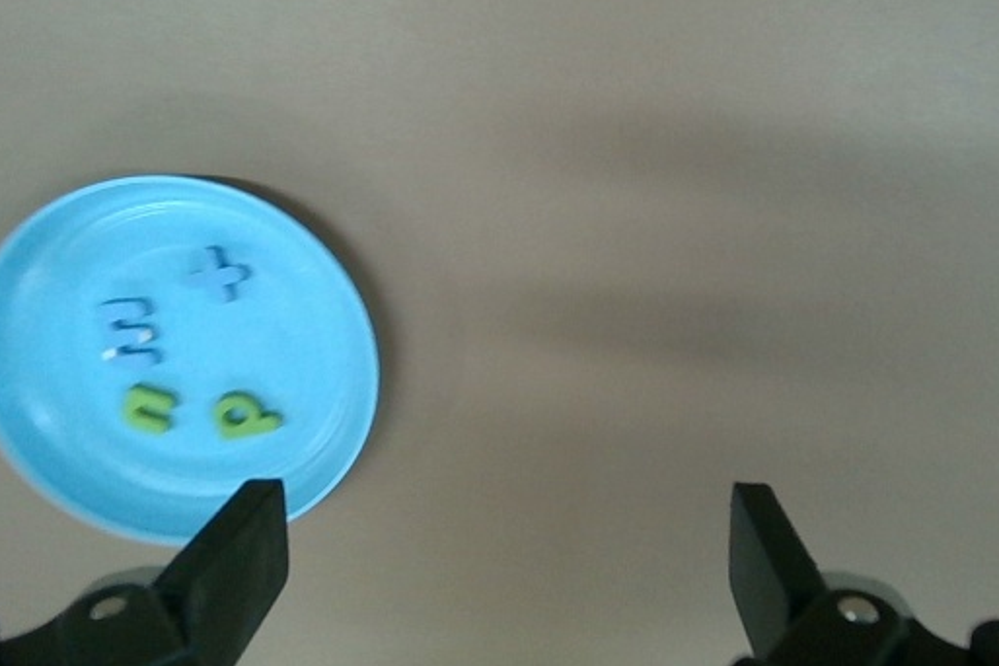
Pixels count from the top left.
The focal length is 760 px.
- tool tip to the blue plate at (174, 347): 30.0 centimeters.
